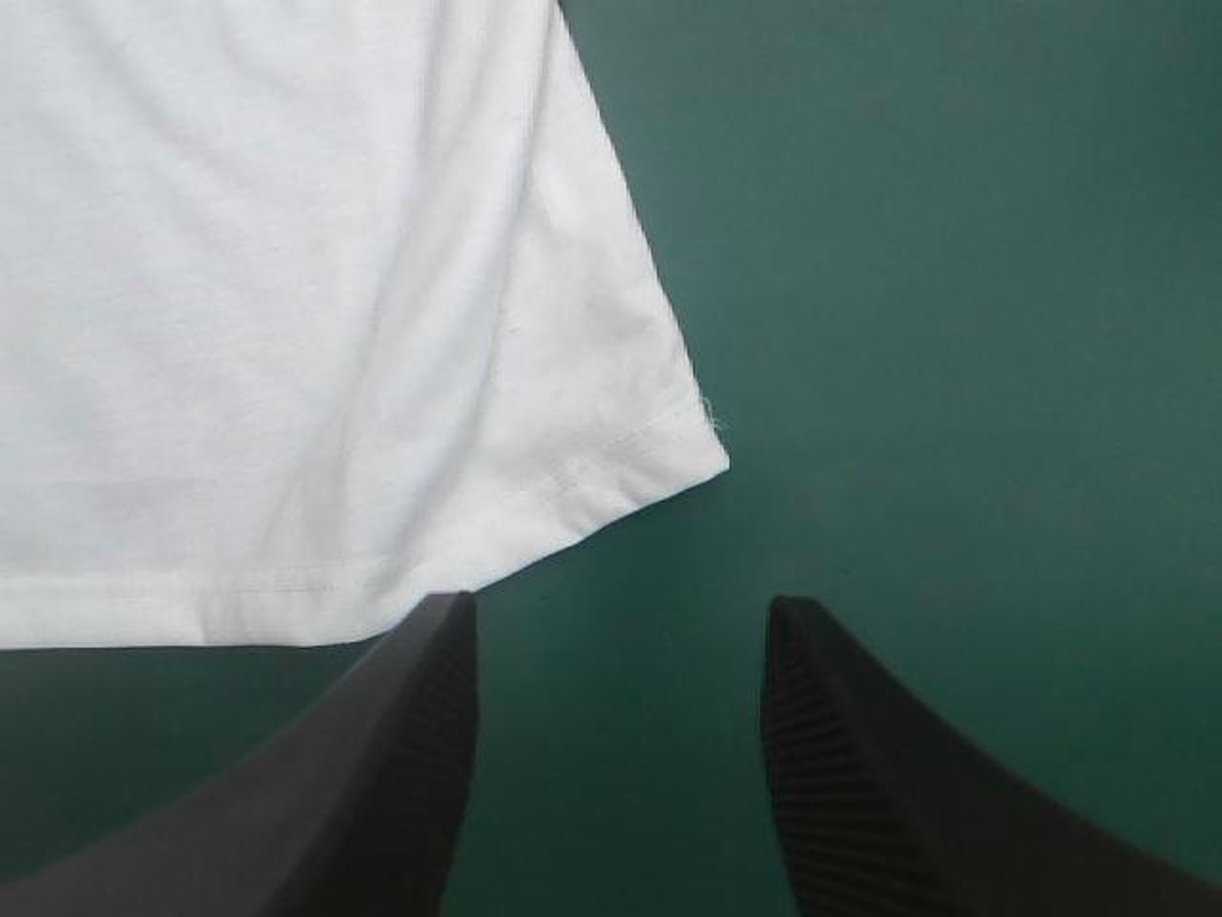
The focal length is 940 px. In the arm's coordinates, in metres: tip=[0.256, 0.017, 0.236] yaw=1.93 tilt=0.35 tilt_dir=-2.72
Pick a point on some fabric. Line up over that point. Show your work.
Fabric: pixel (340, 344)
Spot straight below the gripper: (621, 520)
Gap right in the image ≈ -0.081 m
Gap up in the image ≈ 0.049 m
Image right, in the arm's axes = (cos(yaw), sin(yaw)) = (cos(1.93), sin(1.93)) = (-0.352, 0.936)
Image up, in the arm's axes = (-sin(yaw), cos(yaw)) = (-0.936, -0.352)
Move = gap right * image right + gap up * image up = -0.081 * (-0.352, 0.936) + 0.049 * (-0.936, -0.352) = (-0.017, -0.093) m
Target = tip + move = (0.256, 0.017) + (-0.017, -0.093) = (0.239, -0.076) m
Length of the move = sqrt((-0.017)^2 + (-0.093)^2) = 0.095 m
Already lined up (within 0.02 m)? 0.095 >= 0.02, so no
